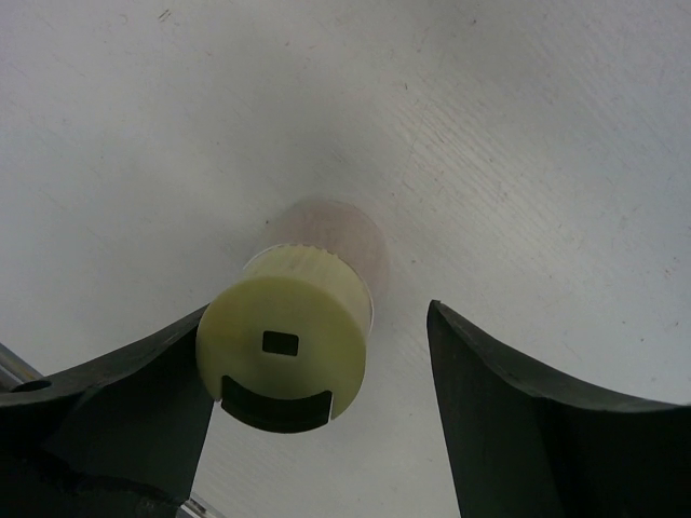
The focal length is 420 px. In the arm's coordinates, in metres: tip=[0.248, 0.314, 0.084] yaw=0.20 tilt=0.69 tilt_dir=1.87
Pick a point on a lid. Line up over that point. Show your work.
Lid: at (283, 351)
Spot straight below the gripper: (327, 312)
Gap right in the picture ≈ -0.007 m
Gap up in the picture ≈ 0.001 m
Picture right, in the arm's axes = (cos(yaw), sin(yaw)) = (cos(0.20), sin(0.20)) = (0.980, 0.199)
Picture up, in the arm's axes = (-sin(yaw), cos(yaw)) = (-0.199, 0.980)
Move = gap right × picture right + gap up × picture up = -0.007 × (0.980, 0.199) + 0.001 × (-0.199, 0.980) = (-0.007, 0.000) m
New position = tip + move = (0.248, 0.314) + (-0.007, 0.000) = (0.241, 0.314) m
Length of the move = √((-0.007)² + 0.000²) = 0.007 m
Lined up already (within 0.02 m)? 0.007 < 0.02, so yes
